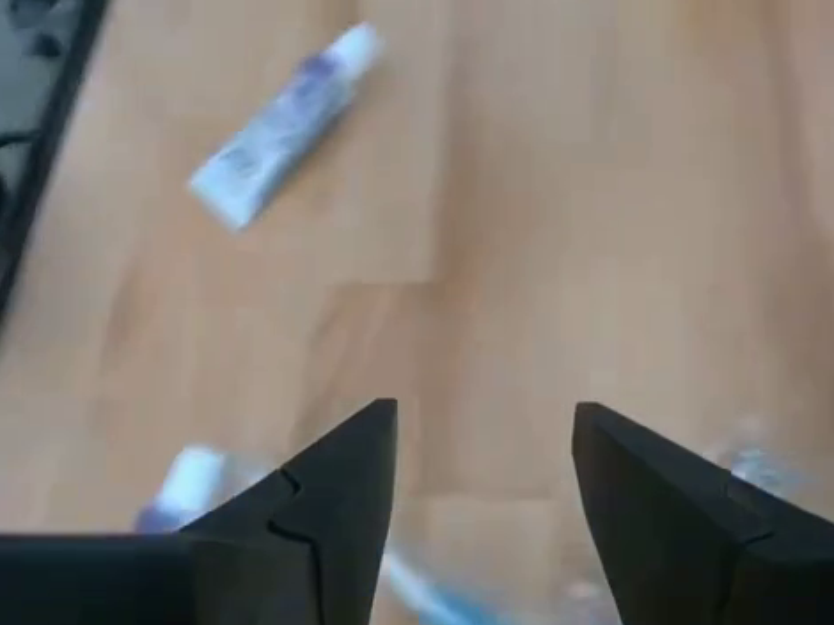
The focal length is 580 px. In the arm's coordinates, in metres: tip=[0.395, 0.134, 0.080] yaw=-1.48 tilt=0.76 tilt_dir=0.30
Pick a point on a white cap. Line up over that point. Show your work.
White cap: at (354, 52)
Going straight down, the gripper lands at: (528, 478)
Gap right in the image ≈ -0.063 m
Gap up in the image ≈ 0.177 m
Image right, in the arm's axes = (cos(yaw), sin(yaw)) = (cos(-1.48), sin(-1.48)) = (0.091, -0.996)
Image up, in the arm's axes = (-sin(yaw), cos(yaw)) = (0.996, 0.091)
Move = gap right × image right + gap up × image up = -0.063 × (0.091, -0.996) + 0.177 × (0.996, 0.091) = (0.171, 0.079) m
Goal = tip + move = (0.395, 0.134) + (0.171, 0.079) = (0.566, 0.213) m
Length of the move = √(0.171² + 0.079²) = 0.188 m
Lined up to begin with (within 0.02 m)? 0.188 ≥ 0.02, so no
